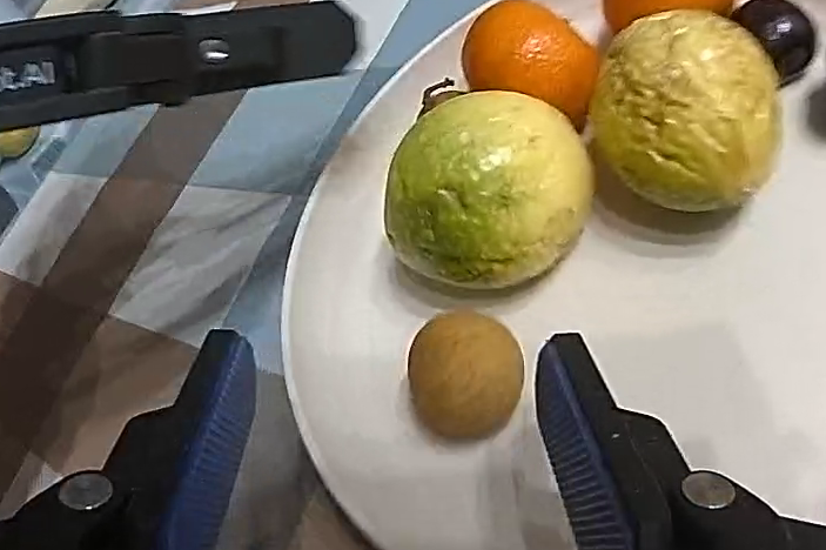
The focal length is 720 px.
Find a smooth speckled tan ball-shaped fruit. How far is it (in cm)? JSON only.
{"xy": [462, 363], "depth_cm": 15.2}
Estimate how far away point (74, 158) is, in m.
0.372
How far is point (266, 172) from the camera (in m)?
0.277
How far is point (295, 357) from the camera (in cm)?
17.2
